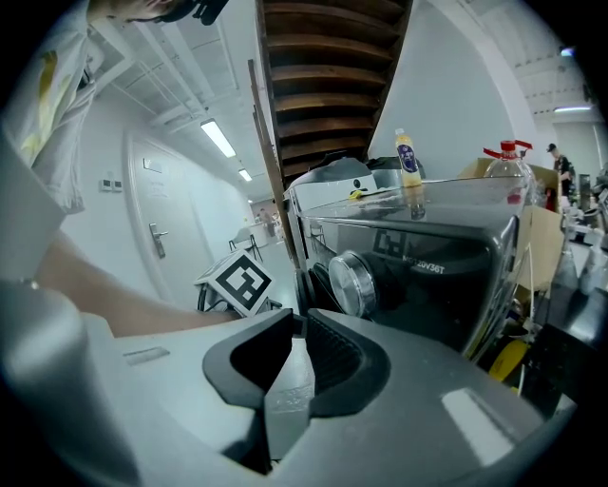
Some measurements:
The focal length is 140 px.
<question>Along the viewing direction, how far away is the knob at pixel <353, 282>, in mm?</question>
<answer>106 mm</answer>
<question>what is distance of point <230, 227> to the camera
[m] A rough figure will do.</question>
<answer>2.95 m</answer>
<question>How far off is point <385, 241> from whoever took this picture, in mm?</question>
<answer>105 mm</answer>
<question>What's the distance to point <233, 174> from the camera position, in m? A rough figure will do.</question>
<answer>3.59 m</answer>
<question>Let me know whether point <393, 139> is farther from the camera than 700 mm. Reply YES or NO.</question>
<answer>YES</answer>
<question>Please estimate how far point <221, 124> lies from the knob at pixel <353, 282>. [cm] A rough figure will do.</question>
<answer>264 cm</answer>
